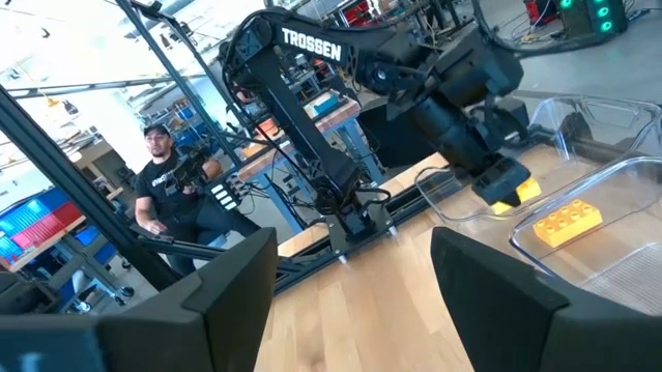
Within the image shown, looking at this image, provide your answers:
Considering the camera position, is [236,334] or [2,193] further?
[2,193]

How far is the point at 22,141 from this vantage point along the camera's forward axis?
0.50m

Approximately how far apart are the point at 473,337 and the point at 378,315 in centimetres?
40.3

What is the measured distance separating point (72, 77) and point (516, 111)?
486.6 cm

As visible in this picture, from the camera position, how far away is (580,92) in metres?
2.23

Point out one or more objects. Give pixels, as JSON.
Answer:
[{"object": "person", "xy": [161, 182]}]

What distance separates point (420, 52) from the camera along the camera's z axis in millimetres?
393

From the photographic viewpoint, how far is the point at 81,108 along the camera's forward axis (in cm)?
392.8

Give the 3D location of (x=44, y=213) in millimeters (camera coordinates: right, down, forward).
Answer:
(-2687, 263, 3059)

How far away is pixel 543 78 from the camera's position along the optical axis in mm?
2707

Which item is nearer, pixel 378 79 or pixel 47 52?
pixel 378 79

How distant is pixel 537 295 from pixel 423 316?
1.285 ft

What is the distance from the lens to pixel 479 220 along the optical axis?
50.1 centimetres

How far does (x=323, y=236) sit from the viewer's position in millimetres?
718

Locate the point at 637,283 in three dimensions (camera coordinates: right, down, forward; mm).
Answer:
(294, 93, 318)

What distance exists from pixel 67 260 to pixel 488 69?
411.6cm

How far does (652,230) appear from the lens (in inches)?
13.87

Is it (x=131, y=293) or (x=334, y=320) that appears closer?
(x=334, y=320)
